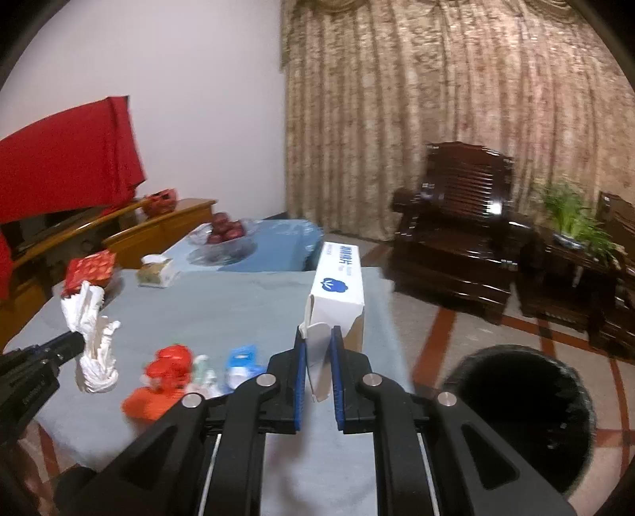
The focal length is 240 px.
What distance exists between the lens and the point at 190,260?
2.666ft

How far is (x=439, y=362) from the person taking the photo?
964 mm

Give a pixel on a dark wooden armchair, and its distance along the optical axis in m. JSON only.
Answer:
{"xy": [460, 234], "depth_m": 1.470}

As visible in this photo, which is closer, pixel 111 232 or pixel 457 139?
pixel 111 232

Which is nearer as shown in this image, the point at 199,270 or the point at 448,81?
the point at 199,270

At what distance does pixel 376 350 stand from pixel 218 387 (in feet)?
0.911

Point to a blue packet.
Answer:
(242, 361)

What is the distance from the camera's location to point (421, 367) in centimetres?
95.8

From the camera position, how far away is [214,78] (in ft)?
4.989

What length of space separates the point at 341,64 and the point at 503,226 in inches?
82.86

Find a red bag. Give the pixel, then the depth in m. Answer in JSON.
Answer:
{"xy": [171, 367], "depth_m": 0.272}

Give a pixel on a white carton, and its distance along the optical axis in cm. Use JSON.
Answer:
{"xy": [339, 286], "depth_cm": 13.5}

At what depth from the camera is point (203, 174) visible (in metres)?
1.818

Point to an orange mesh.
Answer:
[145,401]

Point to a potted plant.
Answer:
[576, 214]

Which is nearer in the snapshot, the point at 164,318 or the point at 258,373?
the point at 258,373

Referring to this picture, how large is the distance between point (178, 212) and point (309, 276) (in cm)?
116.9

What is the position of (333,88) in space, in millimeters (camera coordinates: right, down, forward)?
(157, -1826, 1943)

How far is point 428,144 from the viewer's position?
1.614 meters

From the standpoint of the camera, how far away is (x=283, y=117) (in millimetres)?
2362

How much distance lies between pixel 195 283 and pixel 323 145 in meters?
2.130

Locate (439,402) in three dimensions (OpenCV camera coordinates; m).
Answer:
(0.039, 0.042, 0.063)

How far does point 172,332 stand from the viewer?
1.530 ft
